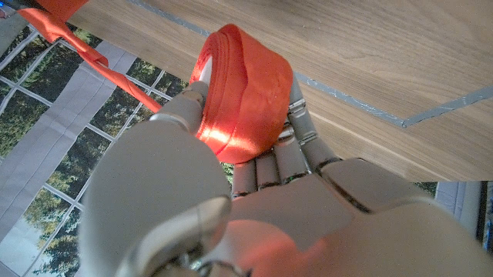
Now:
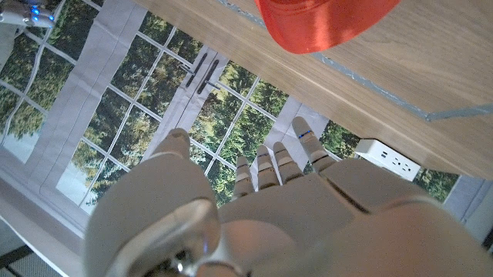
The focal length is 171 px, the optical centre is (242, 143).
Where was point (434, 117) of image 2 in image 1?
[409, 122]
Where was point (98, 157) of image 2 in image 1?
[62, 206]
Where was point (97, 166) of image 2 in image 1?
[58, 218]
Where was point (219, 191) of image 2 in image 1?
hidden
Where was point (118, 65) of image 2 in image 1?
[100, 105]
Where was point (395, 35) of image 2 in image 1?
[369, 49]
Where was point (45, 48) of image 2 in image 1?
[17, 91]
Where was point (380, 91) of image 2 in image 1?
[360, 105]
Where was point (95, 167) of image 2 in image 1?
[55, 220]
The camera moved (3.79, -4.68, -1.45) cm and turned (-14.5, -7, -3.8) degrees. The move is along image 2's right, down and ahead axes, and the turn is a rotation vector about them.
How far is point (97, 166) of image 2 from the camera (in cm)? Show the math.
Match in image 1: (58, 218)
Lens distortion: small, but non-square pixels can throw off triangulation
Depth ≈ 60.8 cm
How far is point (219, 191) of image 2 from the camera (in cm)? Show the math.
Match in image 1: hidden, so can't triangulate
Depth ≈ 57.0 cm
